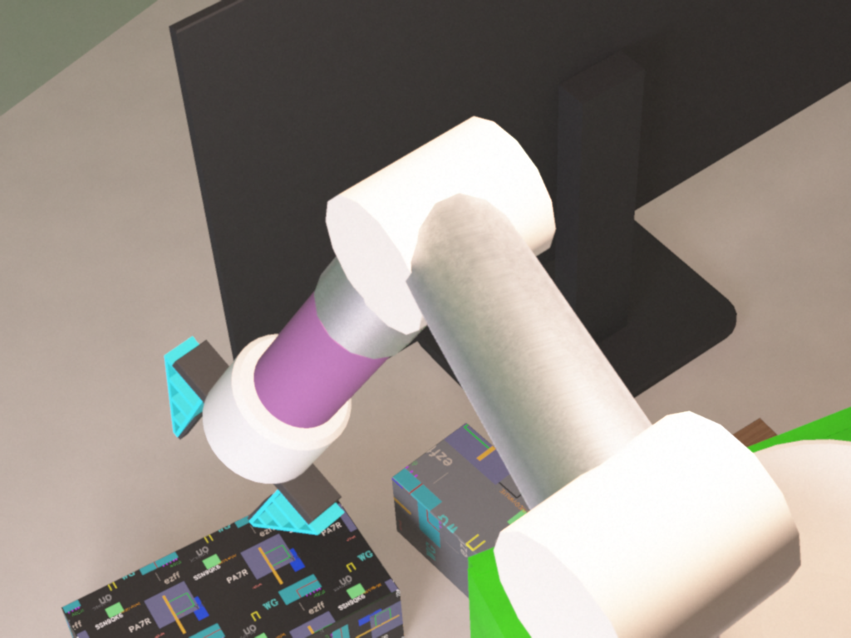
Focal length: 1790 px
Give me the range from the camera to the monitor at pixel (519, 69). No need to be exact. Answer: 46 inches
Give me the range from the camera to pixel (336, 330). No need to be exact. Answer: 29 inches
Give me the range from the camera to pixel (523, 63). No need to be exact. Answer: 46 inches
Give me the range from the camera to pixel (481, 92). No need to be exact. Answer: 46 inches
Give me the range from the camera to pixel (76, 325). No need to be exact. Answer: 57 inches
